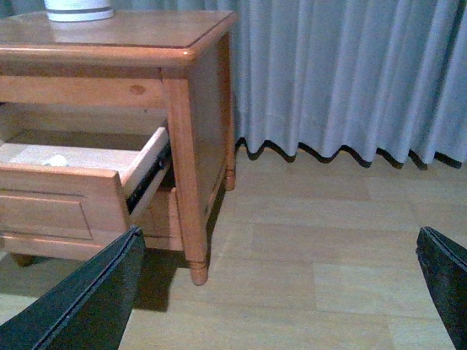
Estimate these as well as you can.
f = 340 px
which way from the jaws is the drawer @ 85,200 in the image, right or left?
left
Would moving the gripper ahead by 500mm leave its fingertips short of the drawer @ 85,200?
no
